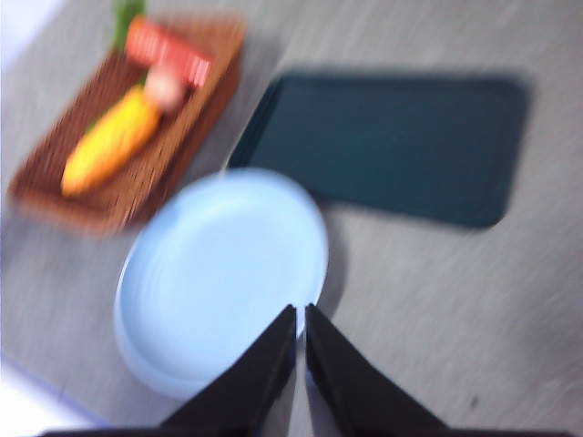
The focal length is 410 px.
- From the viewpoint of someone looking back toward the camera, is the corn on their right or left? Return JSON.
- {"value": "right"}
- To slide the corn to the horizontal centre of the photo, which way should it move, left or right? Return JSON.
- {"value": "right"}
